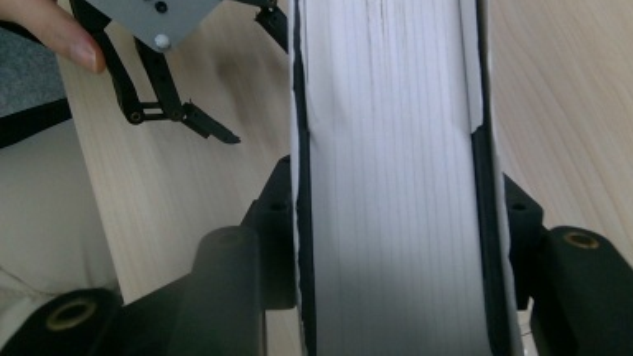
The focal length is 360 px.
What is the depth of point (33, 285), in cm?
34.8
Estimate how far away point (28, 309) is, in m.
0.34
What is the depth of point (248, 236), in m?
0.07
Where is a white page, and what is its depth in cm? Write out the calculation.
Location: (396, 248)
Opposite edges: (311, 161), (472, 153)
Span in the image = sqrt((472 - 311)^2 + (161 - 153)^2) = 161 px
True span ≈ 3.4 cm
Depth = focal length * true span / span in the image = 360 * 3.4 / 161 = 7.6 cm
